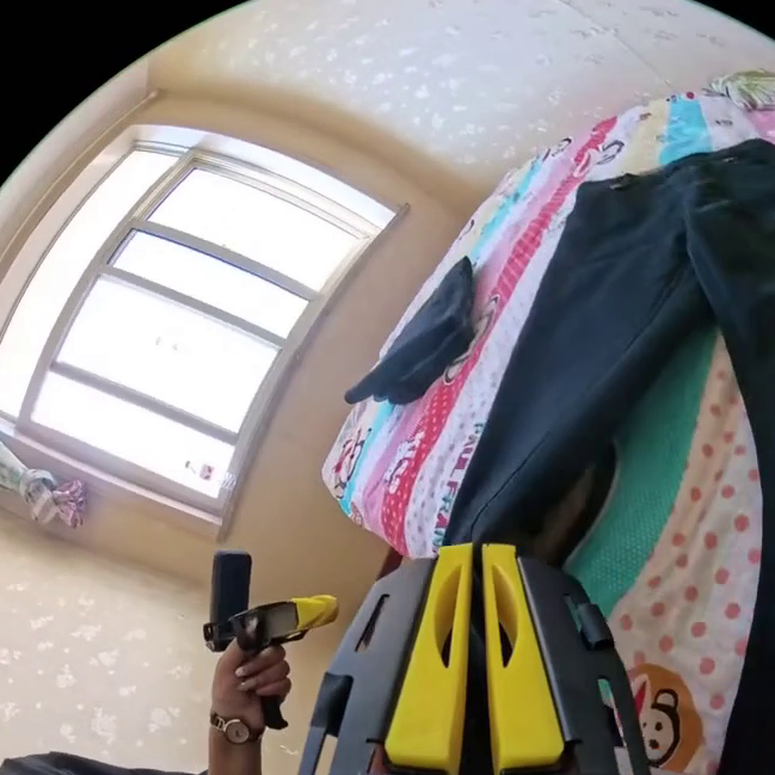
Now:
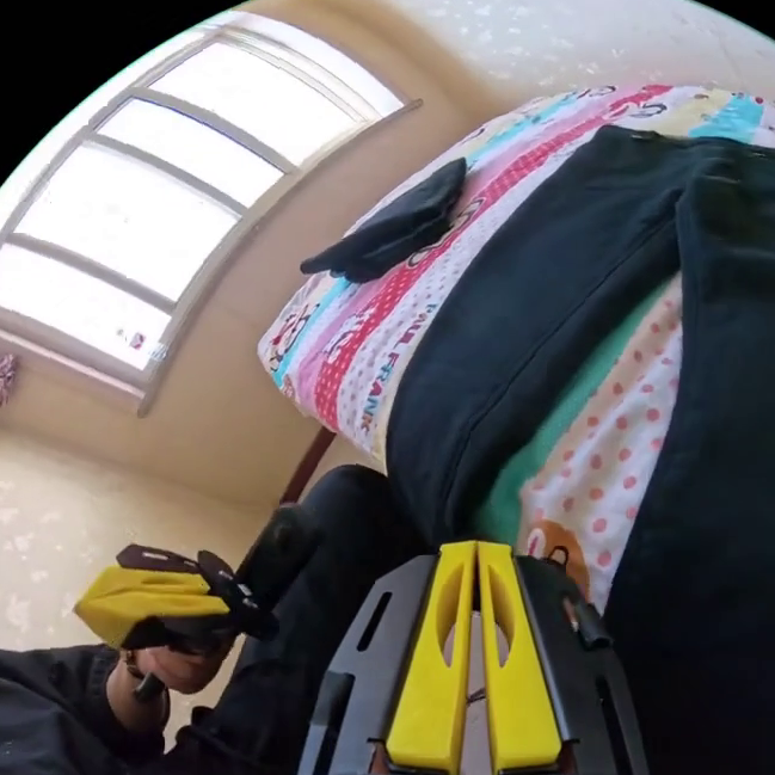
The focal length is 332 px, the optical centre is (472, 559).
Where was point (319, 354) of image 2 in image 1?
[380, 482]
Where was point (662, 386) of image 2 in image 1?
[742, 483]
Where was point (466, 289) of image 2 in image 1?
[508, 404]
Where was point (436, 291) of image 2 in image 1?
[479, 409]
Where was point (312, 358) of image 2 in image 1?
[374, 487]
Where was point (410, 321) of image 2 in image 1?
[460, 445]
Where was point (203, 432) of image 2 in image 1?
[282, 555]
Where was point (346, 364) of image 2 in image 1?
[408, 494]
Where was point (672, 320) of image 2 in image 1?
[731, 394]
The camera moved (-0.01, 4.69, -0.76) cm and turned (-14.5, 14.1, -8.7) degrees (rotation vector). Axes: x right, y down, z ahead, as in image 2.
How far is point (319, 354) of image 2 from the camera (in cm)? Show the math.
Match in image 1: (380, 482)
Lens distortion: too large to triangulate
Depth: about 46.4 cm
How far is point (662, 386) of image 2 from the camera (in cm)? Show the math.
Match in image 1: (742, 483)
Lens distortion: too large to triangulate
Depth: about 17.1 cm
